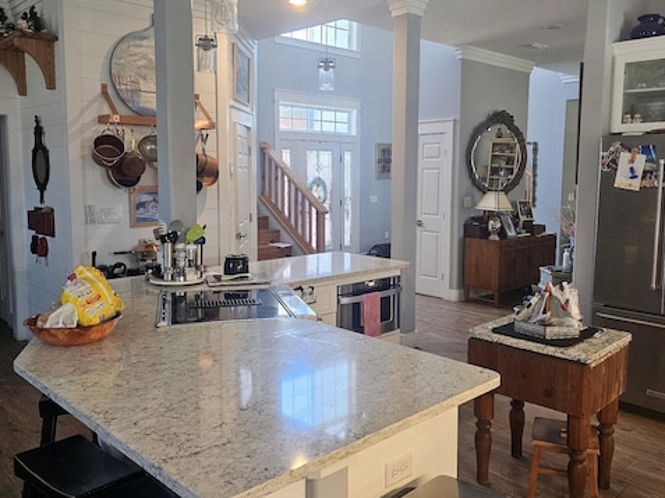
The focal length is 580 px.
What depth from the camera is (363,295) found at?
12.0ft

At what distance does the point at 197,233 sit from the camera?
3.25m

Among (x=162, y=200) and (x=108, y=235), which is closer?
(x=162, y=200)

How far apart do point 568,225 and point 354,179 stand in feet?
13.5

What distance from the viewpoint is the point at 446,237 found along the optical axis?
6.79 m

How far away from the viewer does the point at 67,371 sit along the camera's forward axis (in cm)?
180

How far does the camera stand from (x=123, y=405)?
5.04 feet

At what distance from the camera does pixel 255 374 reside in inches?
68.6

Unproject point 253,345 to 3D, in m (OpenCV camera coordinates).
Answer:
(-0.27, 0.33, 2.04)

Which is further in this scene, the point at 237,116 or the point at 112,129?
the point at 237,116

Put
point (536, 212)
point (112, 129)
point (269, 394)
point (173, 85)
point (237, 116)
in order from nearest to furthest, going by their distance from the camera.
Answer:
point (269, 394) < point (173, 85) < point (112, 129) < point (237, 116) < point (536, 212)

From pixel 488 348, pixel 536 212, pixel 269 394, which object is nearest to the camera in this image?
pixel 269 394

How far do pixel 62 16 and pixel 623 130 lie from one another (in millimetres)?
3893

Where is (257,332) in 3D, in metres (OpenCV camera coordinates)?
(-0.28, 0.31, 2.20)

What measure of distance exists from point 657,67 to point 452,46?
3.13 metres

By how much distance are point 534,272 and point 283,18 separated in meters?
4.16

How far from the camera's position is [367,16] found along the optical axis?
16.5ft

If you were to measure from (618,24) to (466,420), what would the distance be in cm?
273

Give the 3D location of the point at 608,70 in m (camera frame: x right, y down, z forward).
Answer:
(1.79, -1.16, 3.68)

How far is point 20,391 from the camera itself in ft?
13.2

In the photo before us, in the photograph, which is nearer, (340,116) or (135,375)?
(135,375)

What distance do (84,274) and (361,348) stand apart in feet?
3.39

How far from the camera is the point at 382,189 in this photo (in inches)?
366
